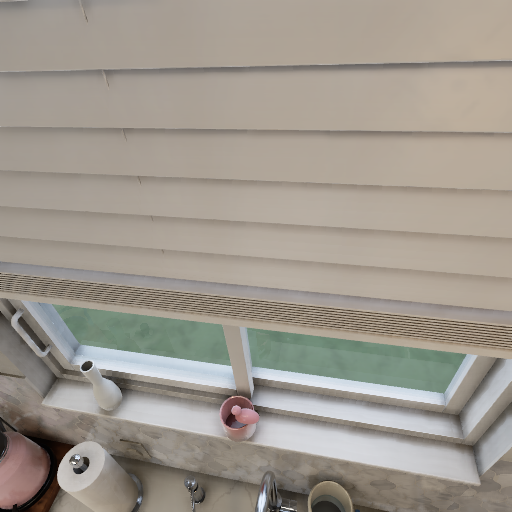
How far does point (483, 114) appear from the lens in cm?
24.9

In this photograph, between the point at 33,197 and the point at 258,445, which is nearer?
the point at 33,197

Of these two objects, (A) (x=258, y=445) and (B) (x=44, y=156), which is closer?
(B) (x=44, y=156)

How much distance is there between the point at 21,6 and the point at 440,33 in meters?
0.301

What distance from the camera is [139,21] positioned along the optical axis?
25.9cm

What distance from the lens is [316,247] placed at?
36.2 cm

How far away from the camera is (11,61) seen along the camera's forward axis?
289 millimetres

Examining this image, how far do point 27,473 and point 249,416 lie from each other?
74.2 cm

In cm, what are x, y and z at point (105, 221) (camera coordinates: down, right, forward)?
(-3.9, -16.8, 40.2)

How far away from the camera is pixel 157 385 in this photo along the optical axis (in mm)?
934

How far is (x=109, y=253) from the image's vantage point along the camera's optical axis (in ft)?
1.433

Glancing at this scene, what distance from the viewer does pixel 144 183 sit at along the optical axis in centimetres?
35.8

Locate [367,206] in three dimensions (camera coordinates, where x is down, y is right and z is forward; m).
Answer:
(-0.044, 0.099, 0.321)

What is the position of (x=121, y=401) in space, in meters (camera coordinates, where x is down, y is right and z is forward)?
(0.378, -0.350, 0.936)

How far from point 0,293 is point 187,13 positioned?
461 millimetres

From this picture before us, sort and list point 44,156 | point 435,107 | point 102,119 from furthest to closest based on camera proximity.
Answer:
point 44,156, point 102,119, point 435,107

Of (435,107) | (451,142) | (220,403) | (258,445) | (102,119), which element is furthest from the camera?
(220,403)

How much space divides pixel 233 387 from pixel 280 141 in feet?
2.336

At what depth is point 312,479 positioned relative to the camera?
97.3 cm

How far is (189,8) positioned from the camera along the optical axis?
0.819 ft

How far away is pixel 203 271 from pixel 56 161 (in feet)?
0.608

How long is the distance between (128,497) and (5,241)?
90.9cm

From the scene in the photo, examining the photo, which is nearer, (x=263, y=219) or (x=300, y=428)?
(x=263, y=219)
